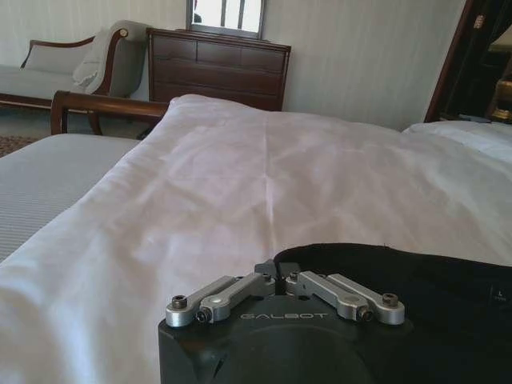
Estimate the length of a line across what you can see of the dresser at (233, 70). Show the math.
Actual span: about 110.4 cm
Opposite edges: (148, 64), (286, 75)
Span in pixels = sqrt((286 - 148)^2 + (75 - 64)^2) = 138 px
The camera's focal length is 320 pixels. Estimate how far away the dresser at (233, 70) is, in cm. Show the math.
Distance = focal length * actual span / span in pixels = 320 * 110.4 / 138 = 256.0 cm
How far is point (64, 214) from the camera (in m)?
0.414
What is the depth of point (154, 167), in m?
0.601
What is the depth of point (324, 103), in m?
3.148
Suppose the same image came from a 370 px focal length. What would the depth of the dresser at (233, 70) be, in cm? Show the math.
Distance = focal length * actual span / span in pixels = 370 * 110.4 / 138 = 296.0 cm
